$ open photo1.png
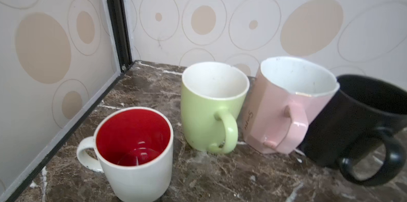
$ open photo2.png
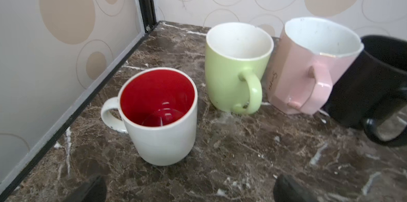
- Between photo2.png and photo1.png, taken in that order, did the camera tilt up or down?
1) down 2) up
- 2
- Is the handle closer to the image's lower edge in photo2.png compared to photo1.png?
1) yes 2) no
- 2
